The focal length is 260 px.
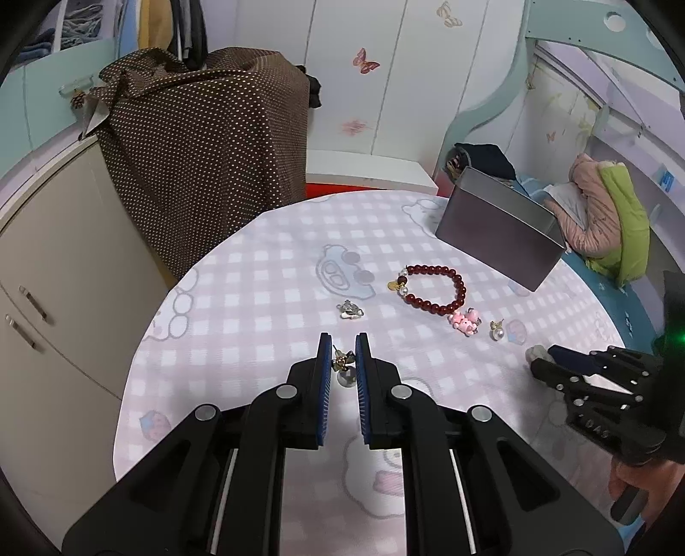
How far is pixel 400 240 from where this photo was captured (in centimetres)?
27.4

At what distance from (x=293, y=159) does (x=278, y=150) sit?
211mm

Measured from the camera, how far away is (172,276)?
0.810 metres

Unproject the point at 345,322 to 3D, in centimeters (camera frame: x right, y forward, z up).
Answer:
(0.2, 19.6, -3.5)

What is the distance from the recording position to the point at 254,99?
0.422m

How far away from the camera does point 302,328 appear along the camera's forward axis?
0.614ft

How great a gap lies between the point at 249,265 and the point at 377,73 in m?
1.213

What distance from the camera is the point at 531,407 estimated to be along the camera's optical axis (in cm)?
15.4

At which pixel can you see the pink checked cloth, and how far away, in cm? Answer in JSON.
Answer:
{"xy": [257, 299], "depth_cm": 19.9}

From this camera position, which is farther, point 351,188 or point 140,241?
point 351,188

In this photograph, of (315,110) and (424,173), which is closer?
(315,110)

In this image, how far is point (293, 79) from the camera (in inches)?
23.46

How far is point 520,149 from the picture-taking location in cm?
119.4

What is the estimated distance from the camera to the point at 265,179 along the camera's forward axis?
54.1cm

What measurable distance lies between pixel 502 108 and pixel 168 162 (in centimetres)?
152.5

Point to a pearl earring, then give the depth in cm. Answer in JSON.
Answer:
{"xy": [345, 372], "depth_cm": 12.0}

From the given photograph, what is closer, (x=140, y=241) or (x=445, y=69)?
(x=140, y=241)

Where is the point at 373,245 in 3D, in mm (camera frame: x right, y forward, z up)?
(30, 262, 30)

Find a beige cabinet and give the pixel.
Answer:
(56, 278)

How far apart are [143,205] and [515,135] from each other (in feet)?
5.878
